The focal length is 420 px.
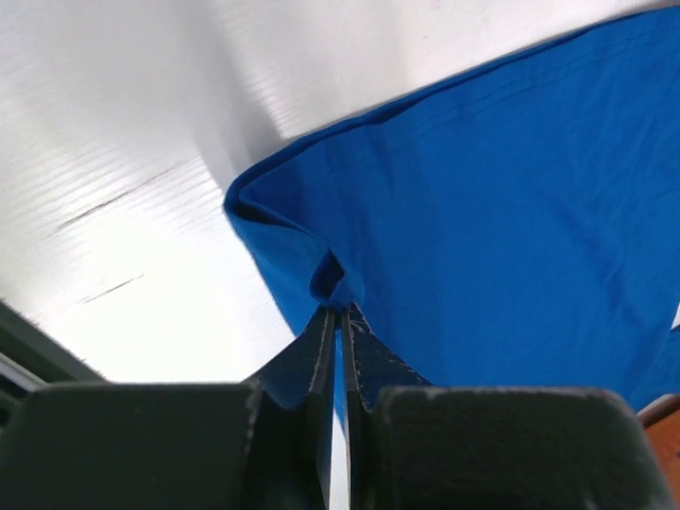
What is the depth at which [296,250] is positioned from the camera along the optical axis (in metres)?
0.18

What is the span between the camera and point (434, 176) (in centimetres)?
23.7

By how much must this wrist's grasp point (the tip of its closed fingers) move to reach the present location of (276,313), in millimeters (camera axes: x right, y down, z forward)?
(-36, 13, 105)

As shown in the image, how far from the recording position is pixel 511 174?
257mm

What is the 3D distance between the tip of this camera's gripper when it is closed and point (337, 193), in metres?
0.09

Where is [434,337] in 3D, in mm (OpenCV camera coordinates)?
(75, 57, 326)

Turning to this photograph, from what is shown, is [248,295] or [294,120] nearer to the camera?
[294,120]

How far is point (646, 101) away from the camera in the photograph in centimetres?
26.6

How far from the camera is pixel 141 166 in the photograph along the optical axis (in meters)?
0.18

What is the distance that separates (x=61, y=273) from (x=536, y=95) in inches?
10.34

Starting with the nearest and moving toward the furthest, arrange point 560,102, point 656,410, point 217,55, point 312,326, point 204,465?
point 204,465 < point 312,326 < point 217,55 < point 560,102 < point 656,410

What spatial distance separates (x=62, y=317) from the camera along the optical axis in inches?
8.19

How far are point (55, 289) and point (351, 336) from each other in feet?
0.55

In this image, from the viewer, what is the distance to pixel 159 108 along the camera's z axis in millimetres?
169

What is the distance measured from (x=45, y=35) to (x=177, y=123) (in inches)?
1.98

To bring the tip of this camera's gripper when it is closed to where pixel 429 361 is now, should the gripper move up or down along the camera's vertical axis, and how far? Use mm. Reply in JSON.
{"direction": "down", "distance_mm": 63}

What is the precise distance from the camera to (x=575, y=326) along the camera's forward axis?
0.40 meters

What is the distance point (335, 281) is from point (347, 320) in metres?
0.02

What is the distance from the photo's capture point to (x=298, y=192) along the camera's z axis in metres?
0.21

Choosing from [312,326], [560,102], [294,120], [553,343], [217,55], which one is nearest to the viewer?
[312,326]

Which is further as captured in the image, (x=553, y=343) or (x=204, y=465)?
(x=553, y=343)

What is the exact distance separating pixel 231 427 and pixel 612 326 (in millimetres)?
483

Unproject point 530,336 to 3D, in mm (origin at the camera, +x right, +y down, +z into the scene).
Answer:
(176, 66, 378)

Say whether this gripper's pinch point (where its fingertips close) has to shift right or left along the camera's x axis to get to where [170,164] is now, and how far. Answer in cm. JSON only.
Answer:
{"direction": "left", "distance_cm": 7.2}

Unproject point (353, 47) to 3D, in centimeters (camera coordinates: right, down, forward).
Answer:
(0.7, -9.5, 18.1)

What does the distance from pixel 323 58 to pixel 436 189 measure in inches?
3.93
